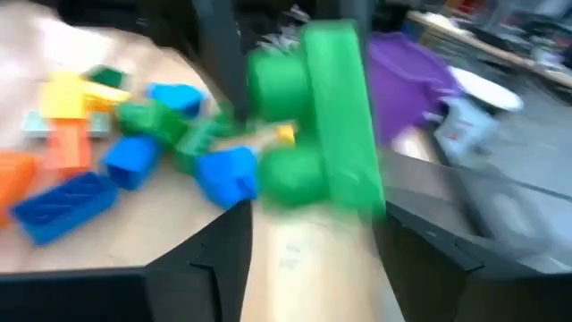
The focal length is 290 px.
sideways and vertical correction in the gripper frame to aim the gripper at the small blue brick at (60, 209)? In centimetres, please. 18.5 to the left and 5.5 down
